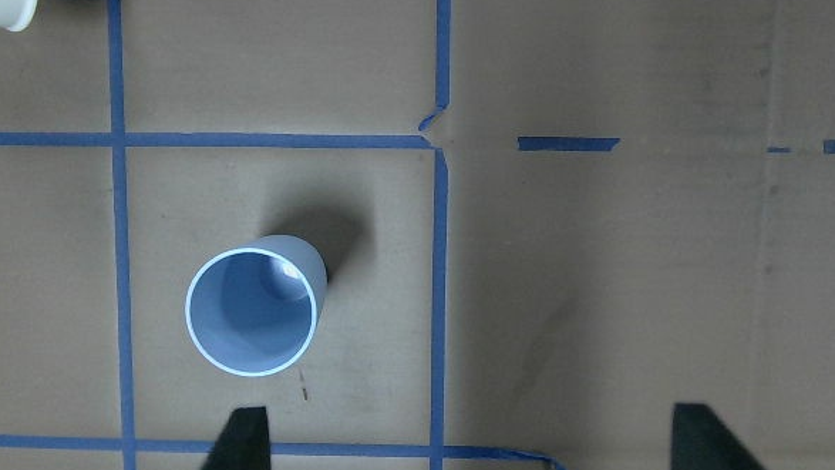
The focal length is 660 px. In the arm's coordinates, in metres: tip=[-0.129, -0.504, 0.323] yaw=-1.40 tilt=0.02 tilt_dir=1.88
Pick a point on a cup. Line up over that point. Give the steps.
Cup: at (256, 296)
Where the gripper would land: (449, 204)
Error right in the image: about -0.142 m
Error up in the image: about -0.066 m
Image right, in the arm's axes = (cos(yaw), sin(yaw)) = (cos(-1.40), sin(-1.40)) = (0.170, -0.985)
Image up, in the arm's axes = (-sin(yaw), cos(yaw)) = (0.985, 0.170)
Move = error right * image right + error up * image up = -0.142 * (0.170, -0.985) + (-0.066) * (0.985, 0.170) = (-0.089, 0.129) m
New position = tip + move = (-0.129, -0.504) + (-0.089, 0.129) = (-0.218, -0.375) m
Distance to move = sqrt((-0.089)^2 + 0.129^2) = 0.157 m
Already lined up (within 0.02 m)? 0.157 >= 0.02, so no
